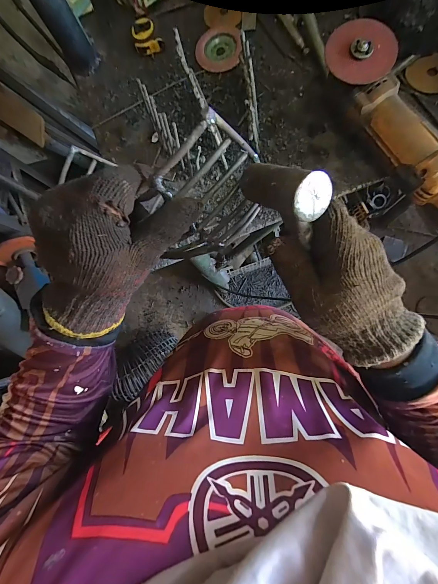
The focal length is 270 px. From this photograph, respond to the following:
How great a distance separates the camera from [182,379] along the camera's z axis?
0.289m

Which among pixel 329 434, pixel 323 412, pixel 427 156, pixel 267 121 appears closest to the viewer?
pixel 329 434

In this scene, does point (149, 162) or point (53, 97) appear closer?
point (149, 162)

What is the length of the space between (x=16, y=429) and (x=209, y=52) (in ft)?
2.068

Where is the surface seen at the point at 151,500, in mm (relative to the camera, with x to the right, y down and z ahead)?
(-40, 123, 161)

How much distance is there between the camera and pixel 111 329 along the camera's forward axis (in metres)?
0.248

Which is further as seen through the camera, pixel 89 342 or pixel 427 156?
pixel 427 156

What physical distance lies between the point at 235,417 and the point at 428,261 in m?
1.375

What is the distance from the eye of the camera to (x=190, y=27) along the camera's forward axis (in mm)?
507

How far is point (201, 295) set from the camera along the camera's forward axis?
4.469 ft

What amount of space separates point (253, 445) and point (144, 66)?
63.7 centimetres

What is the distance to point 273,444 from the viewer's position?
0.211 m

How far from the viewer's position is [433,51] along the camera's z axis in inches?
17.00

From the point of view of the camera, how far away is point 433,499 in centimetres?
16.2

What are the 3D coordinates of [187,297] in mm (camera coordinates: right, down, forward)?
(-158, 28, 1378)

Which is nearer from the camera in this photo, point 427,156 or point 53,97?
point 427,156

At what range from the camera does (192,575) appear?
0.427 feet

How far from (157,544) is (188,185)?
217 mm

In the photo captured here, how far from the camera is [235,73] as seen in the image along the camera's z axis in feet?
1.594

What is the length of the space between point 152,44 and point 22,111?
0.685 m

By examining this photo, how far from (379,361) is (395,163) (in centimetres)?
31.6

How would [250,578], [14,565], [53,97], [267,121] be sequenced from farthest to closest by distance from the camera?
[53,97]
[267,121]
[14,565]
[250,578]

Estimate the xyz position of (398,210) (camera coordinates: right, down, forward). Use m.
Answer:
(0.779, -0.352, 1.184)
